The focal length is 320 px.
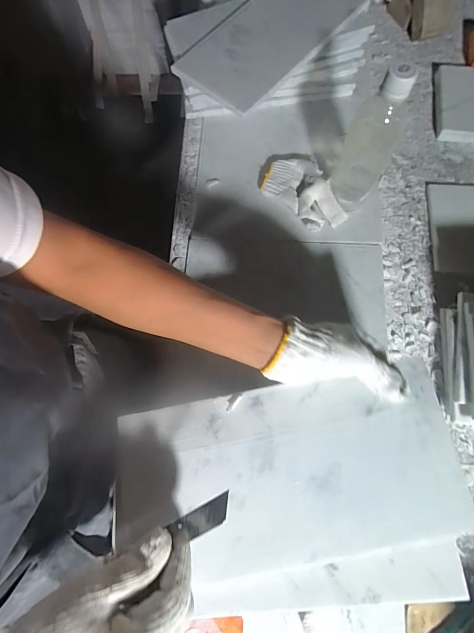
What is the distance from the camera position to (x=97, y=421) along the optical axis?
1.116 feet

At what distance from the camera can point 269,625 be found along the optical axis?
14.61 inches

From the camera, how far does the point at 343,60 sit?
1.780ft

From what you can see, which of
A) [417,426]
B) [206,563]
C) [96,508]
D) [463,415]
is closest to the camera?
[206,563]

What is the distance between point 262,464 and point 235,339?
118mm

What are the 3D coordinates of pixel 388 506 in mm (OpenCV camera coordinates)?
(134, 168, 280)

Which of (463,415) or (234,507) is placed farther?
(463,415)

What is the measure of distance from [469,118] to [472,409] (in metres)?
0.506

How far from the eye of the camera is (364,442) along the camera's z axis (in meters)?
0.292

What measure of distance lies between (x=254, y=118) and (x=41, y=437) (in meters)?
0.587

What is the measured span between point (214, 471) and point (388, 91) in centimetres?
42.8

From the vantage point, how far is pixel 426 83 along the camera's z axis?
0.596 metres

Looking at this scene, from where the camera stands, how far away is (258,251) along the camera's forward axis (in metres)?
0.498

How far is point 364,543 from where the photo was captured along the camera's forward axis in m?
0.270

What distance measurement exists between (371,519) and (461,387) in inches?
9.20

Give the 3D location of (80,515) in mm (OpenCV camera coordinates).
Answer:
(-154, 196, 309)

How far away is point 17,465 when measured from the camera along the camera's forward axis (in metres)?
0.184

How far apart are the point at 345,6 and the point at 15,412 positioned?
70.4 cm

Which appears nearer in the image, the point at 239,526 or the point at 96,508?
the point at 239,526

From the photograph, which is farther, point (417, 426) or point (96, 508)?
point (96, 508)

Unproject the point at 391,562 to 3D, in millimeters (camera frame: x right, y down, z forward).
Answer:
(135, 214, 276)

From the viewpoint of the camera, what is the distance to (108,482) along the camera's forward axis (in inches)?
13.53

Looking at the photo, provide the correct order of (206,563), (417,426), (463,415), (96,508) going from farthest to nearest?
1. (463,415)
2. (96,508)
3. (417,426)
4. (206,563)
